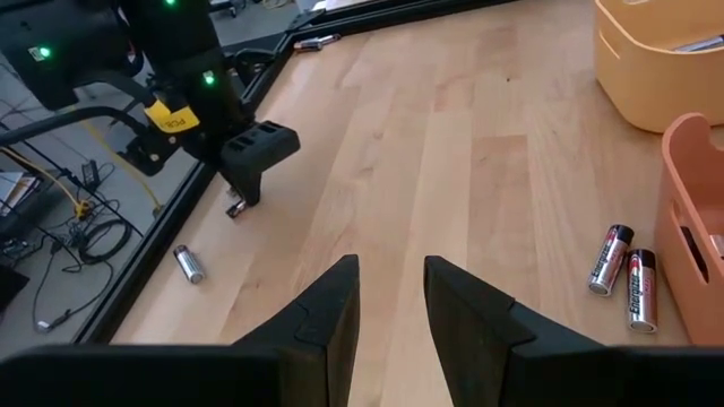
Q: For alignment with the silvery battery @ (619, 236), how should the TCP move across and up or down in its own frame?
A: Right 153 mm and down 42 mm.
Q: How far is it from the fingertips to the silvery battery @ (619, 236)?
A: Around 197 mm.
